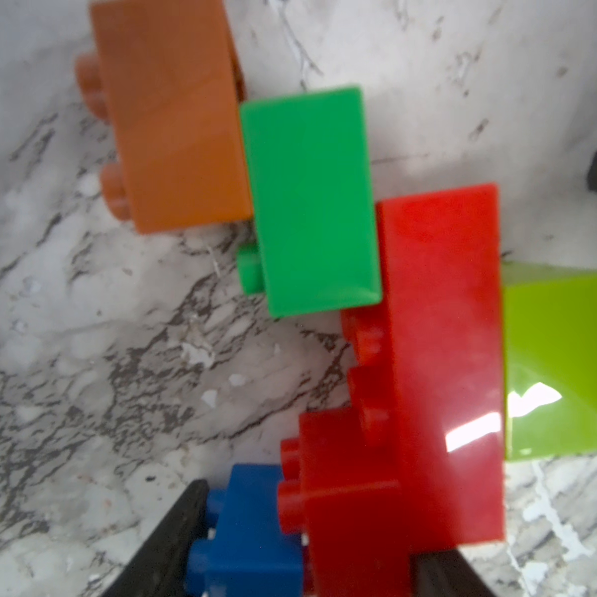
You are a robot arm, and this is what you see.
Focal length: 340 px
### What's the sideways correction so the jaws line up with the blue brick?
Left: 0.9 cm.

